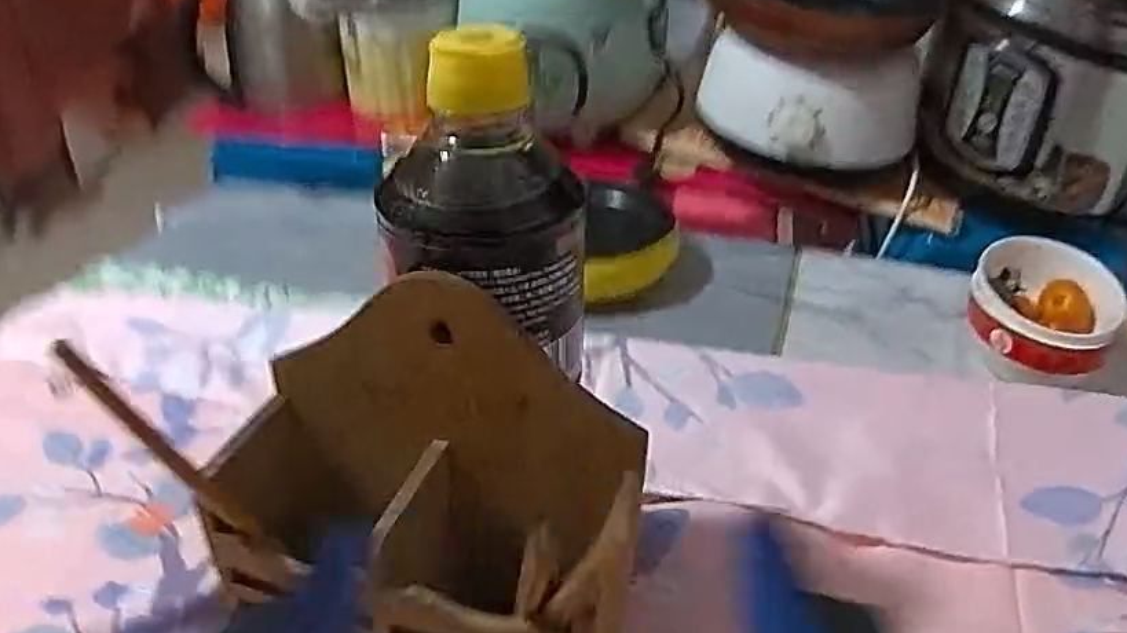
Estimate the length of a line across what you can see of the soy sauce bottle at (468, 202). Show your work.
Real span ≈ 7.3 cm
Edges: (376, 202), (584, 202)
Apparent span = 584 - 376 = 208 px
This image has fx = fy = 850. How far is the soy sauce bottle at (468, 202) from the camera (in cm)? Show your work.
Distance = focal length * real span / apparent span = 850 * 7.3 / 208 = 29.8 cm
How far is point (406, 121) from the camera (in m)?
0.95
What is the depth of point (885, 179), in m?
0.79
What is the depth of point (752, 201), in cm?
80.6
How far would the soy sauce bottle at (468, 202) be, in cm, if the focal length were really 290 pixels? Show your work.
Distance = focal length * real span / apparent span = 290 * 7.3 / 208 = 10.2 cm
